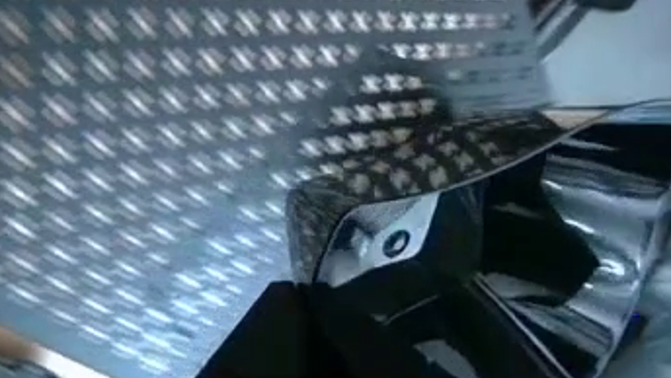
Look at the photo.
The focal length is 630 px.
Is pixel [4, 149] nearer the camera than pixel [264, 141], or is it the reverse? -> pixel [4, 149]
Next: depth of pixel [508, 51] minus depth of pixel [77, 306]. In centimeters, please. -> 8.7
depth from camera for pixel [506, 84]
In centimeters, please. -> 28.6
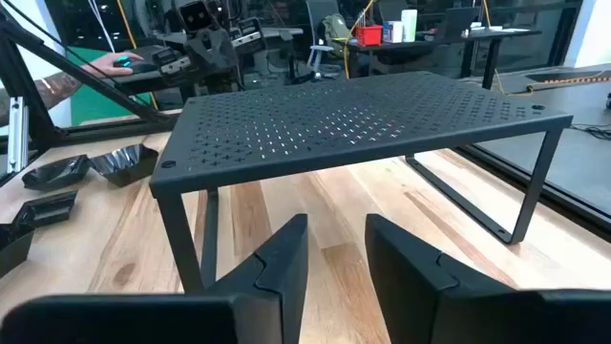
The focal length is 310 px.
Is pixel [498, 94] nearer the camera than pixel [428, 123], or is it the reverse? -> pixel [428, 123]
Next: depth of pixel [12, 178] minus depth of pixel [347, 100]. In centimeters, please. -> 22.9
depth from camera for pixel [116, 257]
In centimeters, please. -> 33.1
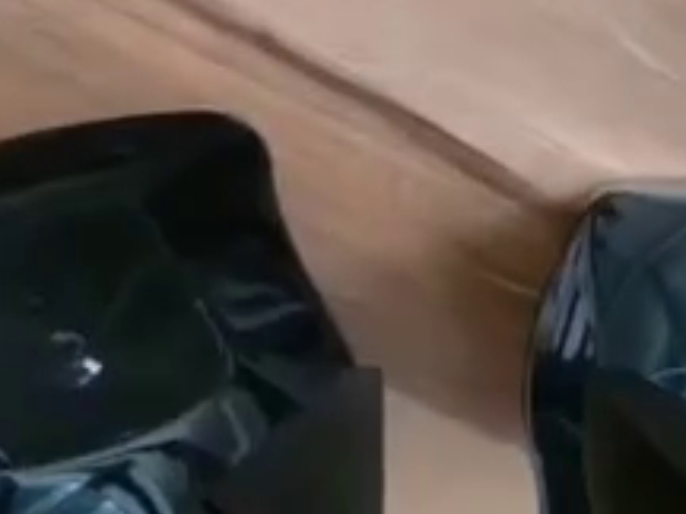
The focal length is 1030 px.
Is pixel [347, 464] nearer the camera than pixel [258, 391], or is it the reverse? -> pixel [347, 464]
Next: depth of pixel [11, 14] minus depth of pixel [271, 487]. In centimeters, please. -> 5.9
depth from camera for pixel [579, 337]
In centimeters, please. -> 14.4
